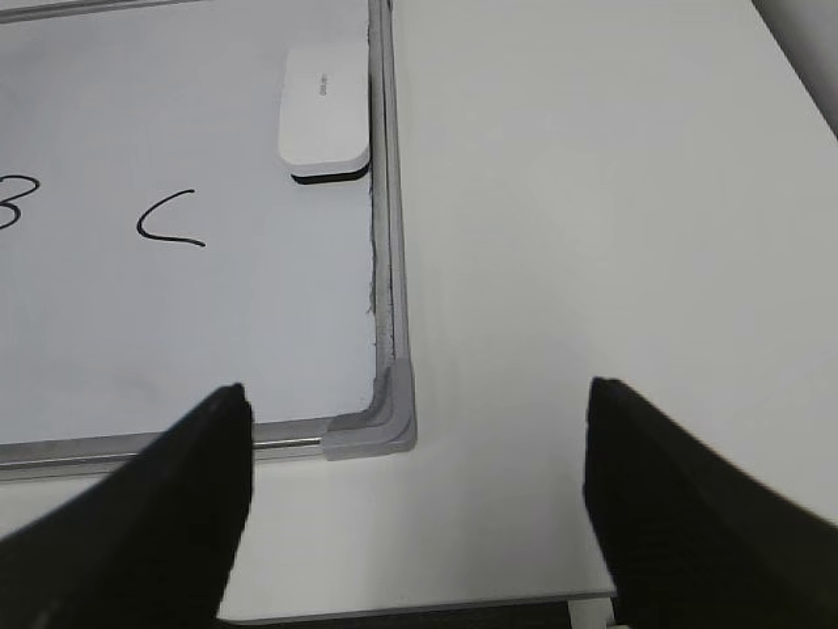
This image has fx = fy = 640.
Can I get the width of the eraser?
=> 0.063 m.
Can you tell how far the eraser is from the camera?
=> 0.438 m.
